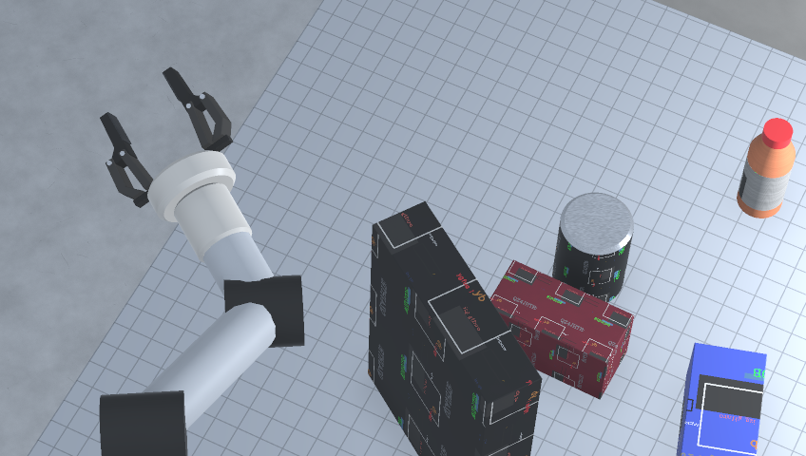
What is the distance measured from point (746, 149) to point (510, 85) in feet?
0.867

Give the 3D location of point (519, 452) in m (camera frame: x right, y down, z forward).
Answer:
(0.107, 0.207, 2.232)

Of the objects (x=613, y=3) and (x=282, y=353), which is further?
(x=613, y=3)

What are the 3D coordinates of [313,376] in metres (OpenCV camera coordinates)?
(-0.091, 0.150, 2.441)

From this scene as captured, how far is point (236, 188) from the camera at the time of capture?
8.403 ft

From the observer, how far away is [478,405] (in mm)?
2137

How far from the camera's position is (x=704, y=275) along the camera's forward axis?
2.518 metres

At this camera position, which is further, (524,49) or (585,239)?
(524,49)

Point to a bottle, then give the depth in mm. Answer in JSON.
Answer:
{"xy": [767, 170], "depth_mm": 2484}

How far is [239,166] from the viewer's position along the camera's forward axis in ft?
8.452

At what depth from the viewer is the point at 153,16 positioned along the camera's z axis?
150.14 inches

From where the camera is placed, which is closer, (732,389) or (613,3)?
(732,389)

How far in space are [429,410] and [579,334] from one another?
0.190 meters

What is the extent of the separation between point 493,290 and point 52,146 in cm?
134.3

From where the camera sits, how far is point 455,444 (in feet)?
7.399

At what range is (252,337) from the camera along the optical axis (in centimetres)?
205.0

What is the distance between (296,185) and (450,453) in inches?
16.26

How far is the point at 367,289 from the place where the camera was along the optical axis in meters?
2.498
